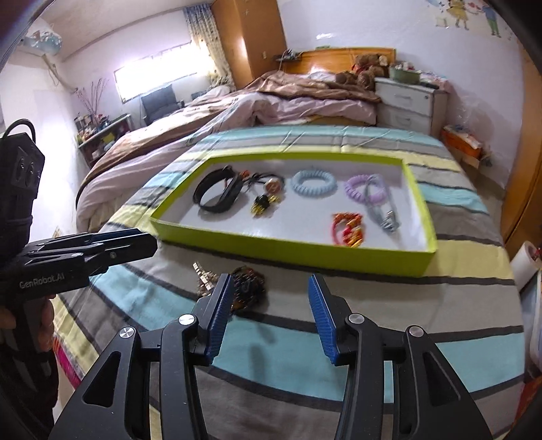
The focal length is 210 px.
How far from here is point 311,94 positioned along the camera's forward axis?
3.242 feet

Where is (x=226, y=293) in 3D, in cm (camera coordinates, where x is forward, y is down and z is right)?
(10.0, 3.4, -2.2)

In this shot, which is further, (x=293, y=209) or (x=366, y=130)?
(x=366, y=130)

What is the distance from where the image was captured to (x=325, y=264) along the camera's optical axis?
0.525 feet

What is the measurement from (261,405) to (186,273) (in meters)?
0.138

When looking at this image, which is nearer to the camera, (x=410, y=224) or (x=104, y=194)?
(x=410, y=224)

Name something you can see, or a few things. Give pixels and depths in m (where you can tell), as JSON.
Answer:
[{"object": "green-rimmed tray", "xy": [288, 247], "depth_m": 0.156}, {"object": "dark beaded bracelet", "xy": [249, 283]}]

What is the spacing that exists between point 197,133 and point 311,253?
0.740 metres

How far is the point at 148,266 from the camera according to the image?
0.203 metres

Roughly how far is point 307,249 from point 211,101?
7.282 feet

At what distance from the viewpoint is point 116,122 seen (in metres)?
1.789

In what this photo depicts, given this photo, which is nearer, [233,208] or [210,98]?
[233,208]

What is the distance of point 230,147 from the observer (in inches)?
16.45

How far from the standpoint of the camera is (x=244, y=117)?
2.553 feet

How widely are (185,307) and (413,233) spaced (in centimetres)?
22.2

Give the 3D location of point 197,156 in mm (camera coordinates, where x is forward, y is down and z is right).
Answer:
(417, -154, -155)

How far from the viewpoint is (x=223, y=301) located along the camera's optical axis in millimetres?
94

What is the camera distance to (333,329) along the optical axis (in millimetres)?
72
